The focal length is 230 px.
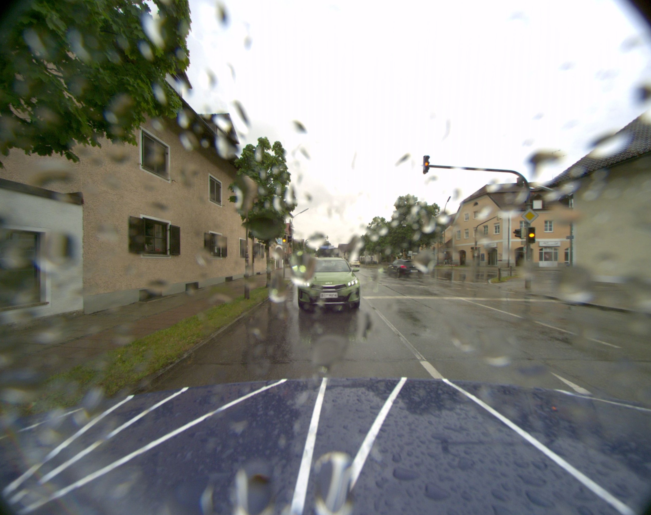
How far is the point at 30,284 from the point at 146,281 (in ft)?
8.43

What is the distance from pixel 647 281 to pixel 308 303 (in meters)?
16.2

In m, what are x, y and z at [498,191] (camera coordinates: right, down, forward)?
(26.63, -10.09, 35.98)

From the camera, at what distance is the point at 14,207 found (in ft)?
15.3

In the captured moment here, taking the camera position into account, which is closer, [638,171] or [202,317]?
[202,317]

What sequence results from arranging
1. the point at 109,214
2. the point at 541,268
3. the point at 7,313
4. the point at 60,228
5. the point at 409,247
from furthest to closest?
the point at 409,247
the point at 541,268
the point at 109,214
the point at 60,228
the point at 7,313

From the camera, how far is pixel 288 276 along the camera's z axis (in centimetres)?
1933

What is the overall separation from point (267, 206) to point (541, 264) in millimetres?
38895

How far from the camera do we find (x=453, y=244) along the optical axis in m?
45.2

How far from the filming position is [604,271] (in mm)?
12636

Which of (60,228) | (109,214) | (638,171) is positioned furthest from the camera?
(638,171)

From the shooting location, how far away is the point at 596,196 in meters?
13.1

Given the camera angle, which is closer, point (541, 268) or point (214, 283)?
point (214, 283)

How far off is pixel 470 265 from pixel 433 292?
3580 cm

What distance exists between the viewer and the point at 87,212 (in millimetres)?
6033

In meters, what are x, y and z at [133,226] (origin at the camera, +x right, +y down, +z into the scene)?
(-6.03, -0.98, 7.36)

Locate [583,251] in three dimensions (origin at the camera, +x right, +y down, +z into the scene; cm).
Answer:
(1518, -32, 1374)

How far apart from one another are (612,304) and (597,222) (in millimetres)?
8231

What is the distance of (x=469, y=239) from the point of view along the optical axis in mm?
40661

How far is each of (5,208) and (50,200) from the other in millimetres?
776

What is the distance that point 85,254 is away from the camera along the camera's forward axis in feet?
19.6

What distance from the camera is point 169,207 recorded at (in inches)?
354

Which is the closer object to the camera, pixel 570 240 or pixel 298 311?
pixel 298 311
